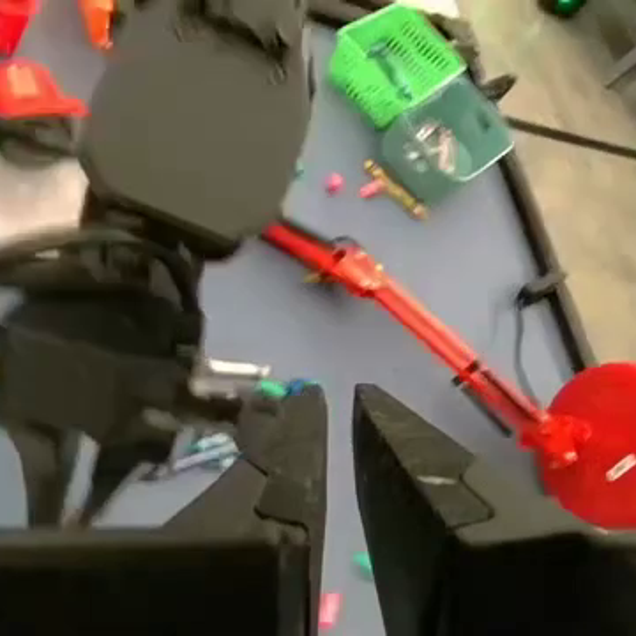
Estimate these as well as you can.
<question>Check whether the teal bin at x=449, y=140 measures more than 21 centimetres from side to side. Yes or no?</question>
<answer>No.</answer>
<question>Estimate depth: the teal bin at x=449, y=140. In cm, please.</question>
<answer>69.4 centimetres.</answer>
